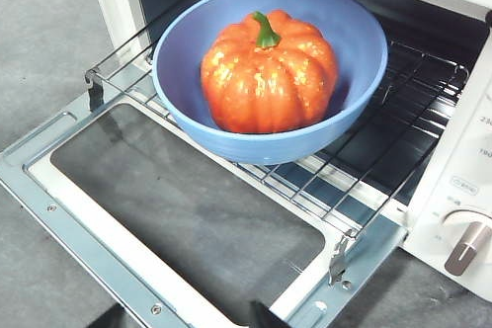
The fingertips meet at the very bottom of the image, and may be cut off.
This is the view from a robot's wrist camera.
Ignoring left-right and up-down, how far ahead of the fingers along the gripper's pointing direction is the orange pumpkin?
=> About 15.8 cm.
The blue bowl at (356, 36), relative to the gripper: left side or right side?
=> Right.
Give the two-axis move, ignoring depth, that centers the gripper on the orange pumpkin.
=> 4.7 cm to the right; 5.7 cm up.
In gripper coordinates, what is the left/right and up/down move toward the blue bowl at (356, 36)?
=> 10.3 cm to the right; 7.2 cm up.
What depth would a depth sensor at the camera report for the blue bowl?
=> About 27.0 cm.
